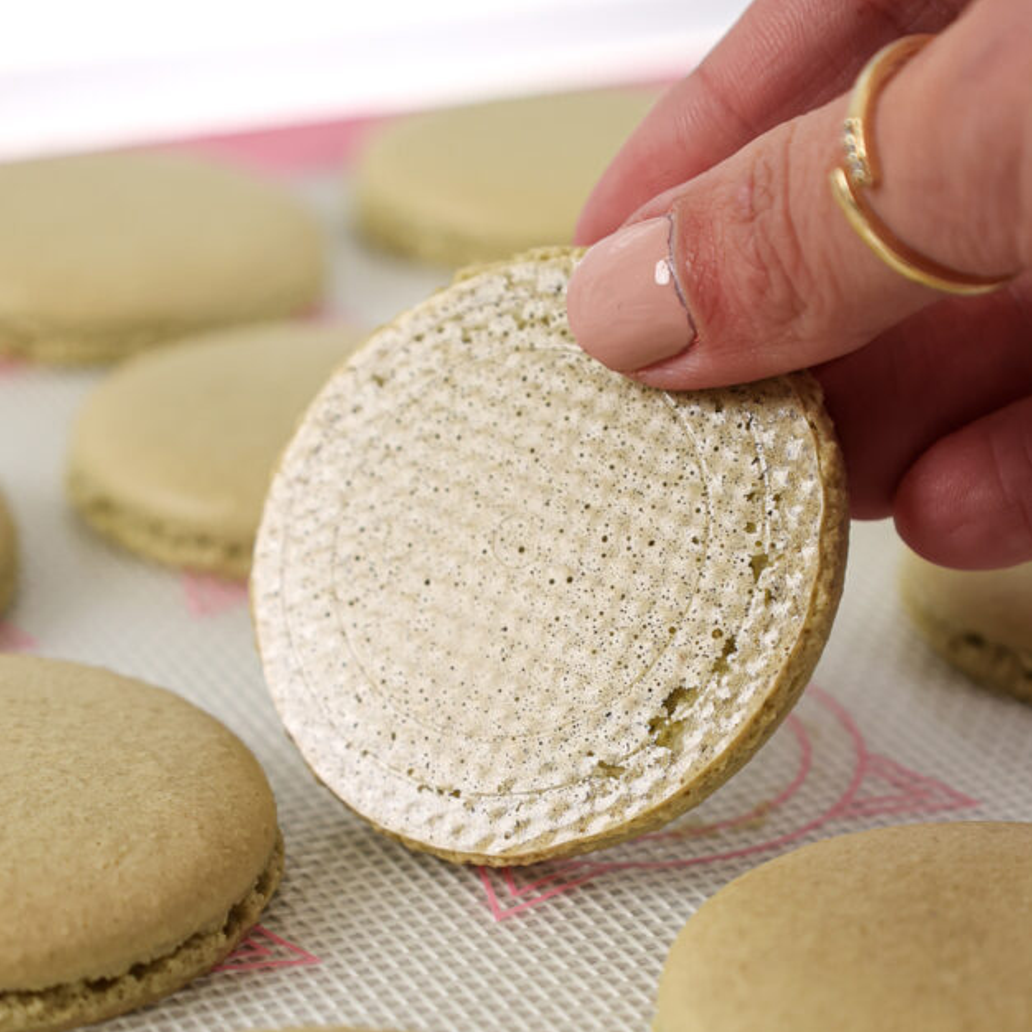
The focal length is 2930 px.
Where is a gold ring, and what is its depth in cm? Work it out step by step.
Location: (869, 178)
Opposite edges: (859, 73), (924, 286)
Apparent size = √((924 - 859)² + (286 - 73)²) = 223 px
True size ≈ 2.0 cm
Distance from the camera = focal length · true size / apparent size = 2930 · 2.0 / 223 = 26.3 cm
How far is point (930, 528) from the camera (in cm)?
32.3
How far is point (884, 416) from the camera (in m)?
0.325
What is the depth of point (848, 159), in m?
0.258
